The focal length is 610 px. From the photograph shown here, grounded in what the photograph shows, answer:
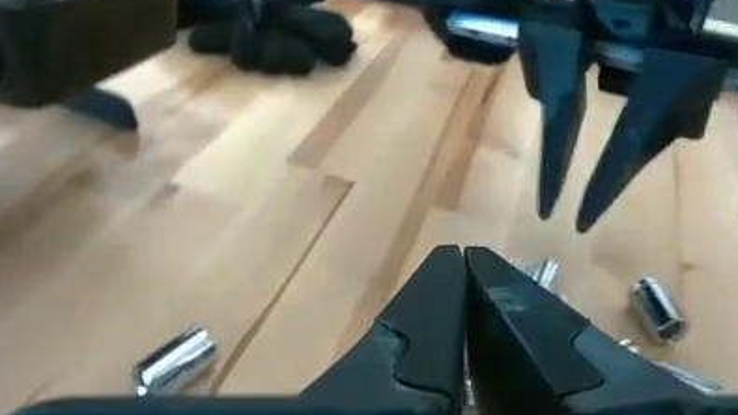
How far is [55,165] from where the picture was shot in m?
0.320

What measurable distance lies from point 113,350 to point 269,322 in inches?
2.30

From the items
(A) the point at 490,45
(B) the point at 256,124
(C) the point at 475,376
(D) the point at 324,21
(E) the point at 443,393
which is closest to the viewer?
(E) the point at 443,393

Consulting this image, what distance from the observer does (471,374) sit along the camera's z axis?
0.094 m

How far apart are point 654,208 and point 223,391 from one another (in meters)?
0.255

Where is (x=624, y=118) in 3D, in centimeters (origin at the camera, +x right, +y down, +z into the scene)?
(10.0, -3.5, 22.8)

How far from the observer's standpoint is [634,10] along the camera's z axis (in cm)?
23.8

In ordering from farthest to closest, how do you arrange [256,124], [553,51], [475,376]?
1. [256,124]
2. [553,51]
3. [475,376]

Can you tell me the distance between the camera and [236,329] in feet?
0.818

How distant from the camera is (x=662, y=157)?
0.389 m

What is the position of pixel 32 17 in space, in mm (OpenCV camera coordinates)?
(-106, -60, 193)

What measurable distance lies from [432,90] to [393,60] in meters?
0.051

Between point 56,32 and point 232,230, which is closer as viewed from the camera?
point 56,32

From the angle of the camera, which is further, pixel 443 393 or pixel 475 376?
pixel 475 376

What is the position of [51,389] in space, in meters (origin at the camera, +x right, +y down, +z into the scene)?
(-0.110, 0.063, 0.222)

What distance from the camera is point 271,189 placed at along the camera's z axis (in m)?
0.322

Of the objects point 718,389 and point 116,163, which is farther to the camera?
point 116,163

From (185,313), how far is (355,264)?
77 millimetres

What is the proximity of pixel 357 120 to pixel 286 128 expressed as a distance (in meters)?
0.046

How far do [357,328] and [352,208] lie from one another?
0.255 feet

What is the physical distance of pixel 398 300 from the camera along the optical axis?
83 millimetres

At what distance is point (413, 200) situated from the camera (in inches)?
12.85

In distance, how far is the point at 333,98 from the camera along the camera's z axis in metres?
0.405
